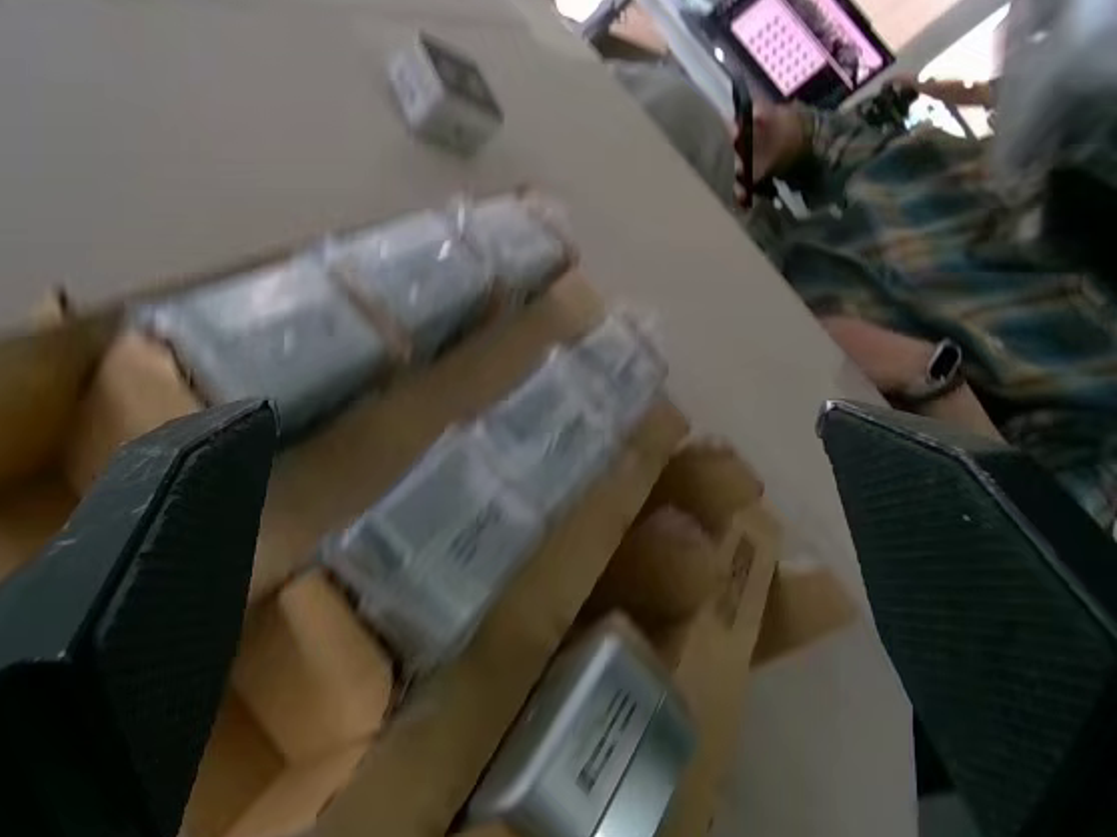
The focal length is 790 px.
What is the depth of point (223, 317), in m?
0.144
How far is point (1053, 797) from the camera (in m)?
0.062
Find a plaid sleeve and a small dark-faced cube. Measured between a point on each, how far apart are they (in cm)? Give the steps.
Plaid sleeve: pixel (925, 269), depth ≈ 89.2 cm
Small dark-faced cube: pixel (443, 91), depth ≈ 33.6 cm
Gap in the image plane ≈ 52.4 cm
Depth gap = 89.2 - 33.6 = 55.6 cm
Total distance = sqrt(gap in the image plane^2 + depth gap^2) = sqrt(52.4^2 + 55.6^2) = 76.4 cm
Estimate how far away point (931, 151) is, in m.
0.996
